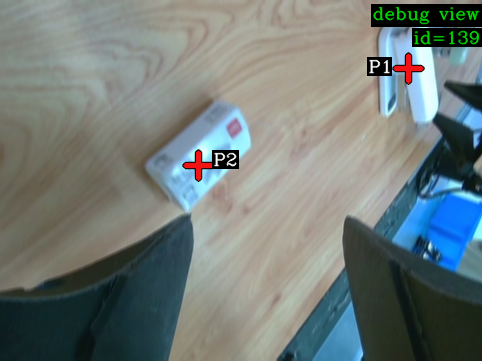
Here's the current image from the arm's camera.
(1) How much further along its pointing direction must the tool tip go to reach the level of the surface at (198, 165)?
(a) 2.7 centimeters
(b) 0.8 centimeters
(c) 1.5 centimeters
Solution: a
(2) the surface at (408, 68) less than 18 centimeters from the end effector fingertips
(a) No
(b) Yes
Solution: a
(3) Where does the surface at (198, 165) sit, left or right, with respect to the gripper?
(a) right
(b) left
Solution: b
